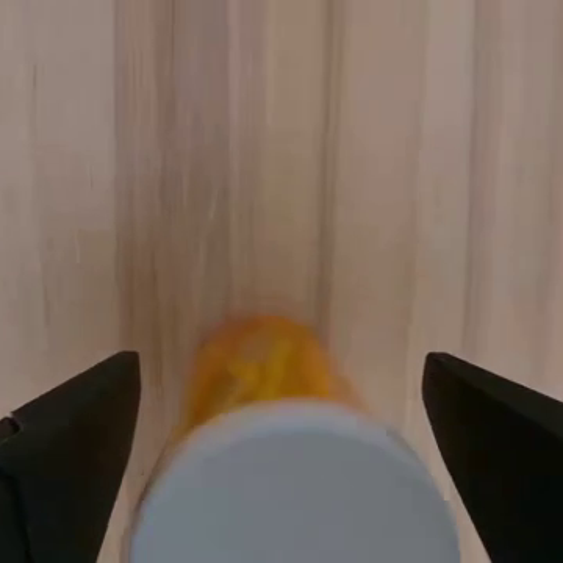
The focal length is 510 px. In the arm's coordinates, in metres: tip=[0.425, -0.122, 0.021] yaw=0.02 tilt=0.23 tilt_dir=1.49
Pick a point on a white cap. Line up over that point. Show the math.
White cap: pixel (291, 485)
Spot straight below the gripper: (291, 370)
Error right in the picture ≈ -0.005 m
Error up in the picture ≈ -0.001 m
Picture right, in the arm's axes = (cos(yaw), sin(yaw)) = (cos(0.02), sin(0.02)) = (1.000, 0.020)
Picture up, in the arm's axes = (-sin(yaw), cos(yaw)) = (-0.020, 1.000)
Move = error right × picture right + error up × picture up = -0.005 × (1.000, 0.020) + (-0.001) × (-0.020, 1.000) = (-0.005, -0.001) m
Target = tip + move = (0.425, -0.122) + (-0.005, -0.001) = (0.420, -0.123) m
Distance to move = √((-0.005)² + (-0.001)²) = 0.005 m
Lined up before moving (within 0.02 m)? 0.005 < 0.02, so yes
